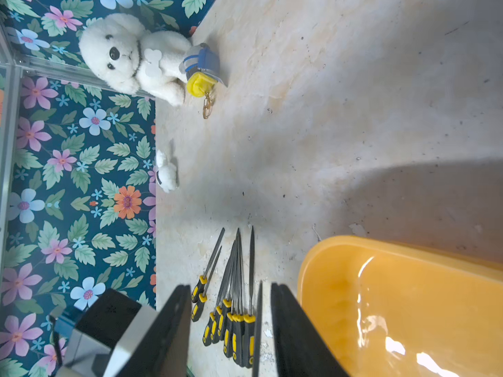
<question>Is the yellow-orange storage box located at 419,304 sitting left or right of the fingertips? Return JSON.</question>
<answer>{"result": "right"}</answer>
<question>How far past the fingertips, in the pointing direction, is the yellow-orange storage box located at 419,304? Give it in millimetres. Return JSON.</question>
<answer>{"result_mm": 49}</answer>
